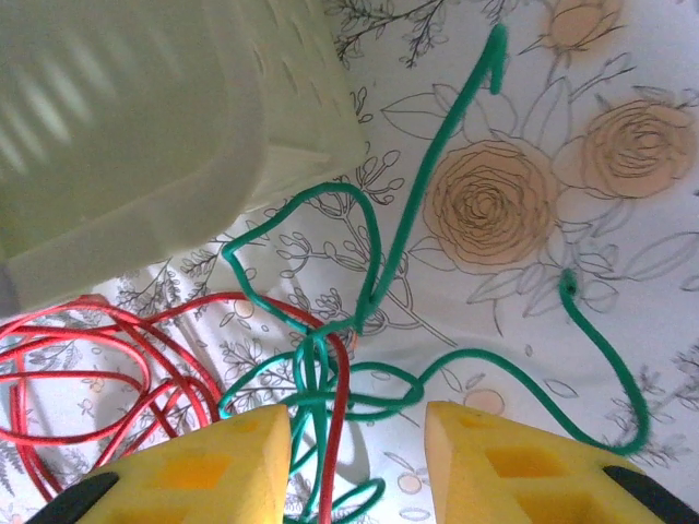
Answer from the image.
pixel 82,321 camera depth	19.7 centimetres
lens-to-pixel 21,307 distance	8.4 centimetres
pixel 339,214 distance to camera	14.7 centimetres
